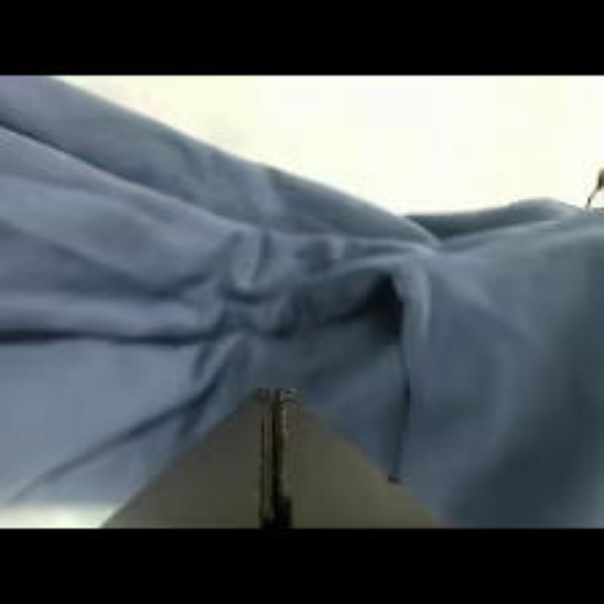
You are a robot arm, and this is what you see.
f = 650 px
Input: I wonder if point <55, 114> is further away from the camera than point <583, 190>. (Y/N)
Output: N.
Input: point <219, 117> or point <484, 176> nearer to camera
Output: point <219, 117>
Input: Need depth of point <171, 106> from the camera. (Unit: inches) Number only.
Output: 9.6
